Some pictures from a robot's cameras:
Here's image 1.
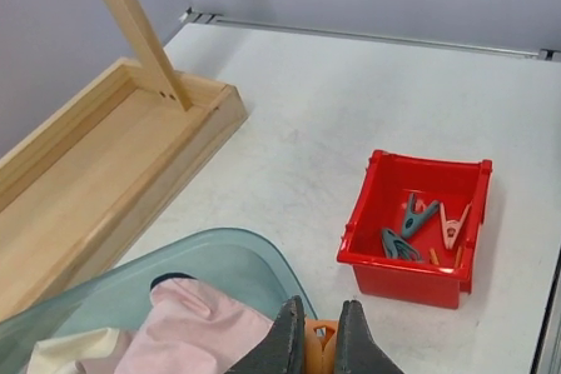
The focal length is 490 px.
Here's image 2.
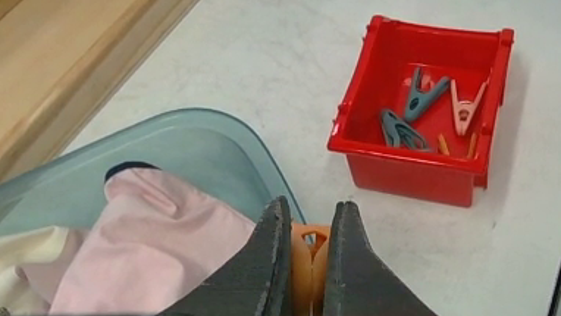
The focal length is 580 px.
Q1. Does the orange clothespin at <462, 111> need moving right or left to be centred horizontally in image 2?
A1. Left

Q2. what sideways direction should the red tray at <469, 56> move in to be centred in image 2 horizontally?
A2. Left

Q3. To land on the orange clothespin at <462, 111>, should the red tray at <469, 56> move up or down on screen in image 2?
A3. Down

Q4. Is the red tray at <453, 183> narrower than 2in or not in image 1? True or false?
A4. False

